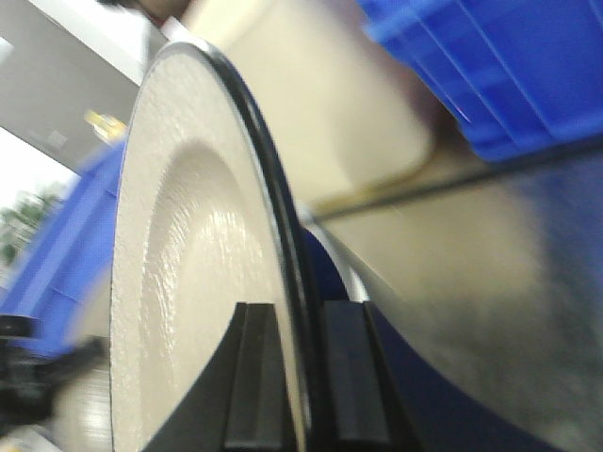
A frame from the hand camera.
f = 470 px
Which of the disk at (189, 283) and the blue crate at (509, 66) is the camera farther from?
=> The blue crate.
